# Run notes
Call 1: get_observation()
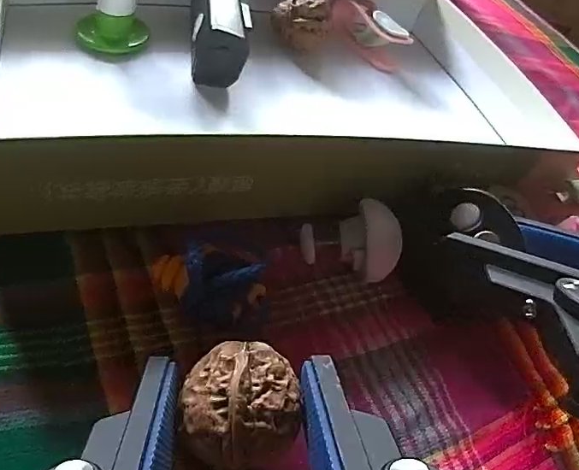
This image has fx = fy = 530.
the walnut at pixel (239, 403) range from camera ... 10.4 centimetres
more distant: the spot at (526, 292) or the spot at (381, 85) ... the spot at (381, 85)
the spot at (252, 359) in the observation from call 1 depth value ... 11.3 centimetres
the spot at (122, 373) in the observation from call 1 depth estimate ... 12.5 centimetres
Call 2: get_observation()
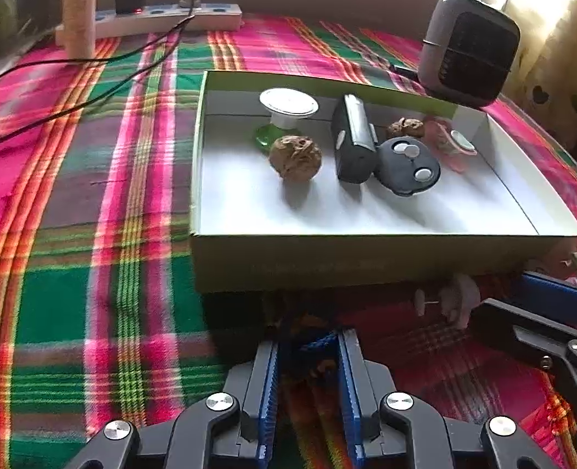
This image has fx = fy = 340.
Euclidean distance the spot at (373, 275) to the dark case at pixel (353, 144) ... 7.7 centimetres
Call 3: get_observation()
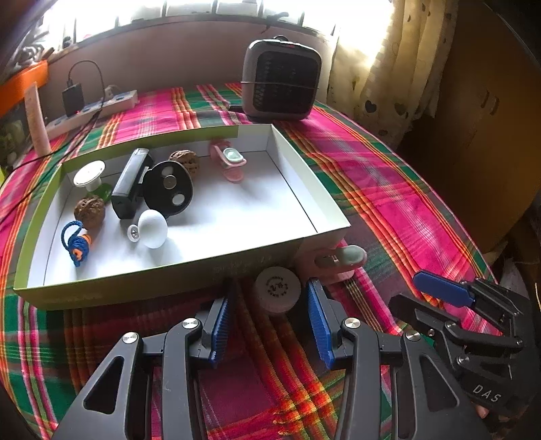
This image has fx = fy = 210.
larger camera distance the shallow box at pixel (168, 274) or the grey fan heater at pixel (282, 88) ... the grey fan heater
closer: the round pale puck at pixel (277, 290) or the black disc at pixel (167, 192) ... the round pale puck
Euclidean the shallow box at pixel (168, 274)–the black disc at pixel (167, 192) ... 7.7 centimetres
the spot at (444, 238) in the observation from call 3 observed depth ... 20.1 centimetres
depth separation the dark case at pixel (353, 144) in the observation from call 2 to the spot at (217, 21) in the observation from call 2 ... 18.8 centimetres
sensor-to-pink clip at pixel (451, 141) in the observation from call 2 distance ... 22.8 centimetres
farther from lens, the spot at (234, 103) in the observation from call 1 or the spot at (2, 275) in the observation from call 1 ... the spot at (234, 103) in the observation from call 1
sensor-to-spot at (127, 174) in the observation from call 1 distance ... 13.3 centimetres
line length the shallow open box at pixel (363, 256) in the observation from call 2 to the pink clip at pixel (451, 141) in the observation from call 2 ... 15.7 centimetres
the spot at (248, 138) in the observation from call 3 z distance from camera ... 20.7 centimetres
